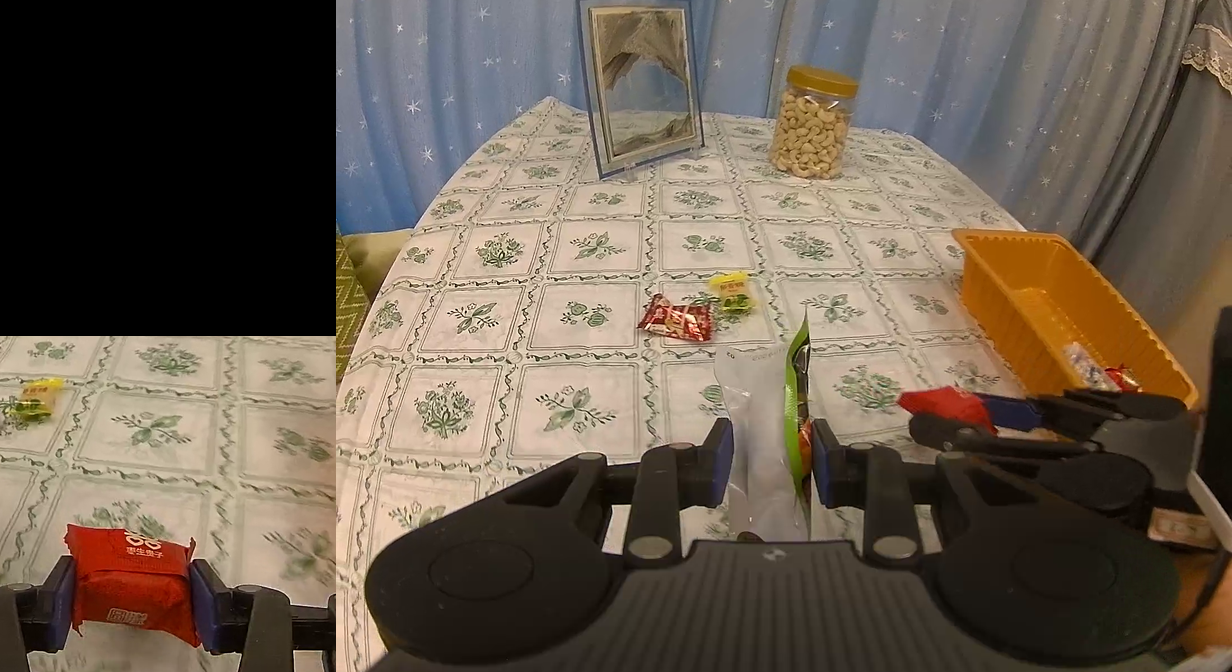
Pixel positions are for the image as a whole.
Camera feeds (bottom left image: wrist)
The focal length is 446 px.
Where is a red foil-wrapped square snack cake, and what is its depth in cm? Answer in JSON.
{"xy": [135, 579], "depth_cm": 12.4}
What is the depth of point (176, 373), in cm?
33.2
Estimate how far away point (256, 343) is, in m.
0.36
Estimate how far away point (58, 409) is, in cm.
30.3
